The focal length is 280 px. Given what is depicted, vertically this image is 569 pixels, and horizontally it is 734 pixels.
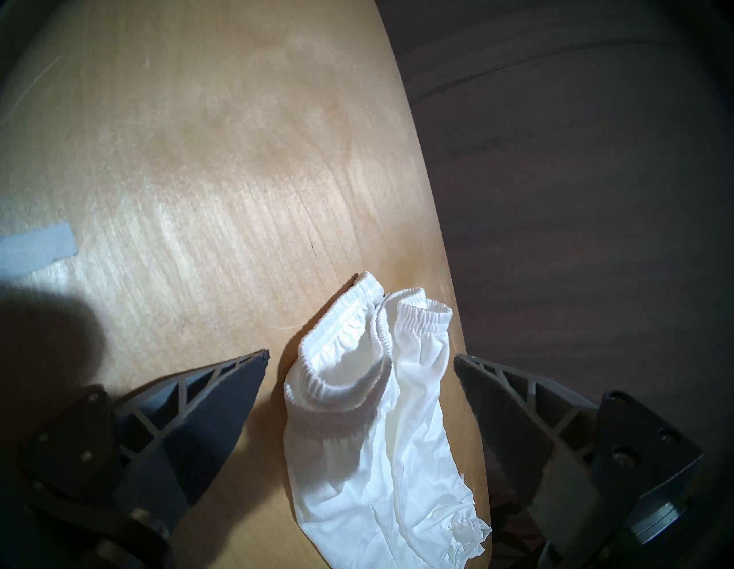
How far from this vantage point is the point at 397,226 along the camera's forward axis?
0.790 ft

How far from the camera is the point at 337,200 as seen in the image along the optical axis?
0.576ft

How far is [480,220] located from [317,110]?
733 millimetres

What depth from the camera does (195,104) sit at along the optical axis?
102 millimetres

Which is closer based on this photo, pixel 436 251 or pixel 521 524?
pixel 436 251

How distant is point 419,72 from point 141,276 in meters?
0.890

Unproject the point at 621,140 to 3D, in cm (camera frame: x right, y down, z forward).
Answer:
(63.2, -34.9, 54.4)

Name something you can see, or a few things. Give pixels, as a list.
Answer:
- gathered waistband (346, 382)

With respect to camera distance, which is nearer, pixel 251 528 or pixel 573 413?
pixel 573 413

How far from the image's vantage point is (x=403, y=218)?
25.4cm

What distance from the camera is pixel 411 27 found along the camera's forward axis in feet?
2.186

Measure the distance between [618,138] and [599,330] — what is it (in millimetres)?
527

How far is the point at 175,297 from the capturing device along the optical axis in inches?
3.63

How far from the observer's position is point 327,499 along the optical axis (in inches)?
4.74

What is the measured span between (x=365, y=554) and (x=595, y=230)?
0.852 m

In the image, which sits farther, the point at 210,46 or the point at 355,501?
the point at 355,501

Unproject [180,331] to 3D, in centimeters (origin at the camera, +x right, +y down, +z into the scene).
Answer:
(-6.4, 1.7, 9.2)

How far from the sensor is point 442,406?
289 mm
